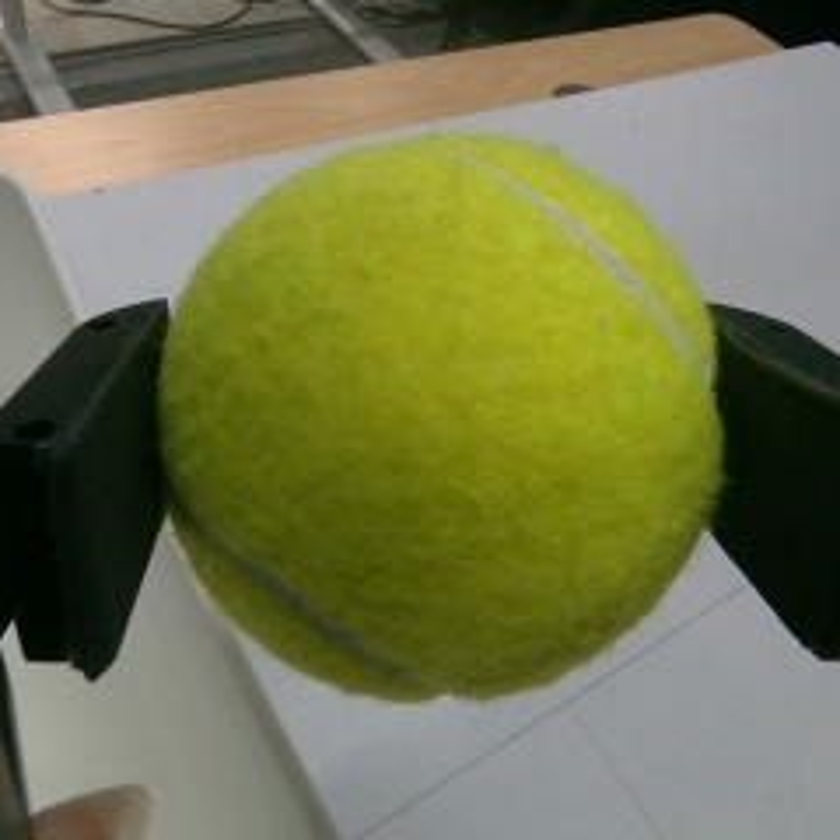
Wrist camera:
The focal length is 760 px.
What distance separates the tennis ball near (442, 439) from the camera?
Its depth is about 76 millimeters.
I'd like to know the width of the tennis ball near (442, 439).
My estimate is 66 millimeters.
